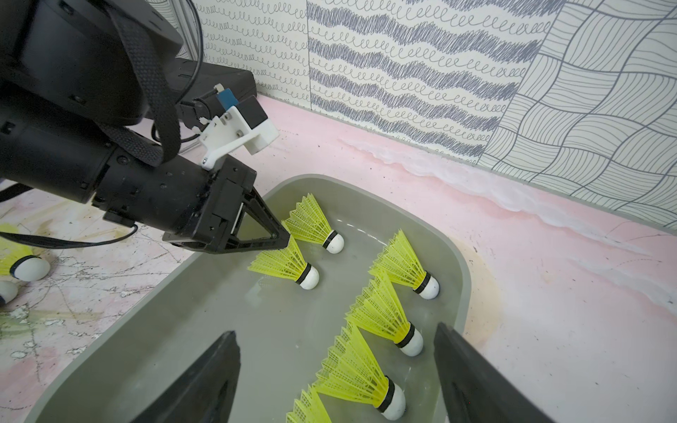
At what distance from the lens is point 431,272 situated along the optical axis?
0.292m

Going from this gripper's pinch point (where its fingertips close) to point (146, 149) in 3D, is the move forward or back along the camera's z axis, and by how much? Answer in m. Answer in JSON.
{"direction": "forward", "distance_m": 0.057}

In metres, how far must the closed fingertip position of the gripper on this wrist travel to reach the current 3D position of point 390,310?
0.156

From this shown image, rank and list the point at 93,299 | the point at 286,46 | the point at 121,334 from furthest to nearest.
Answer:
the point at 286,46 → the point at 93,299 → the point at 121,334

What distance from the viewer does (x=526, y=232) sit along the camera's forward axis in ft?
1.193

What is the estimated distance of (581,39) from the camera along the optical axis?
0.325 metres

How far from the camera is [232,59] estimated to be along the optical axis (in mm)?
660

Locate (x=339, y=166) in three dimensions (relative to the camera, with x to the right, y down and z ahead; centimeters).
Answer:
(0.8, -7.1, 45.2)

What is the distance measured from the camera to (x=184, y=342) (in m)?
0.249

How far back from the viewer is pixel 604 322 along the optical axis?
281mm

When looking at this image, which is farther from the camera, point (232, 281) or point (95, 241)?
point (95, 241)

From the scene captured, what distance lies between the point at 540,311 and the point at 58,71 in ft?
1.492

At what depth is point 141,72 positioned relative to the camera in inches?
4.74

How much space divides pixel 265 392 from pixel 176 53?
266mm

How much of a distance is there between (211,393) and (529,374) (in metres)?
0.314

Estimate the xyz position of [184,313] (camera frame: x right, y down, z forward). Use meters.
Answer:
(-0.163, 0.107, 0.255)

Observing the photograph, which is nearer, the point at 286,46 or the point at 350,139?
the point at 350,139

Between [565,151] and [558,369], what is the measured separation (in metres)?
0.338

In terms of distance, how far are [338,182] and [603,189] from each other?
0.474m

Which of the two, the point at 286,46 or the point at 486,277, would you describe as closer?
the point at 486,277

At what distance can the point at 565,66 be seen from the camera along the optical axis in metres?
0.347

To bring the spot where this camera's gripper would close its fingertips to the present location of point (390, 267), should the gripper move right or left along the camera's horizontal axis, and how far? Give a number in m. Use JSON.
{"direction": "right", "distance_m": 0.062}

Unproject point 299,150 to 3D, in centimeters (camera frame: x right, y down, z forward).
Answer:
(-7.3, -10.7, 48.1)

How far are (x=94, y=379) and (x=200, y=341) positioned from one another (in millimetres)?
79

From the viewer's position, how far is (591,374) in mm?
247

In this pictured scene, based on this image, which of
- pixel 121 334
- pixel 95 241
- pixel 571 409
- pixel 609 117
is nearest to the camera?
pixel 121 334

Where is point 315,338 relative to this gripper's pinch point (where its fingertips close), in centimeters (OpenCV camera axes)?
(-2.2, 8.3, 16.1)
